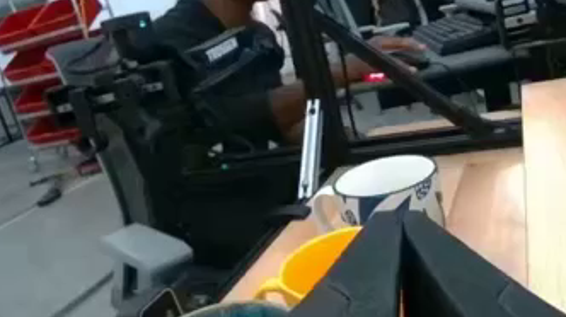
Input: In the gripper's own coordinates, how far up or down is the mug at [314, 258] from its approach axis? No need to be exact. Answer in a sentence.
Output: Viewed through the wrist-mounted camera, the mug at [314, 258] is displaced vertically from the gripper's boresight by 0.15 m down.
Input: Is the mug at [314, 258] on the gripper's right or left side? Answer in a sentence.
Output: To line up with the mug at [314, 258], the gripper must shift left.
Input: Along the approach direction, how far must the gripper still advance to reach the mug at [314, 258]? No need to be exact. Answer in a sentence.
Output: Moving straight along its axis, the tool tip reaches the level of the mug at [314, 258] after 0.23 m.
